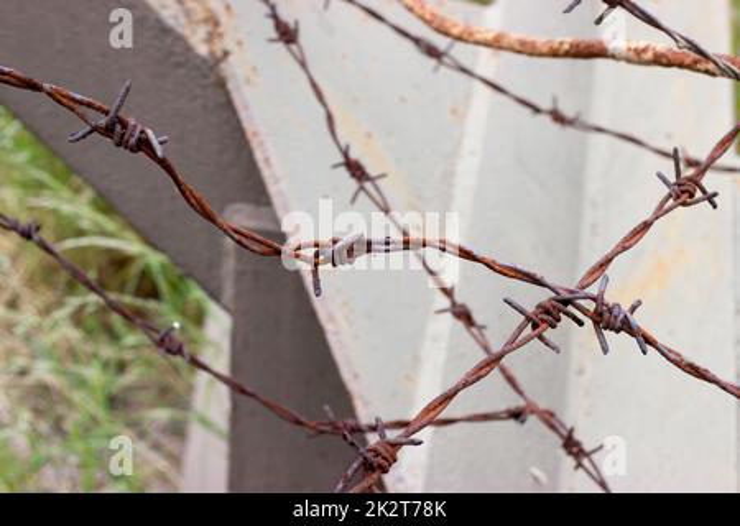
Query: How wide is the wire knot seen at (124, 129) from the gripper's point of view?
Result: 0.023 metres
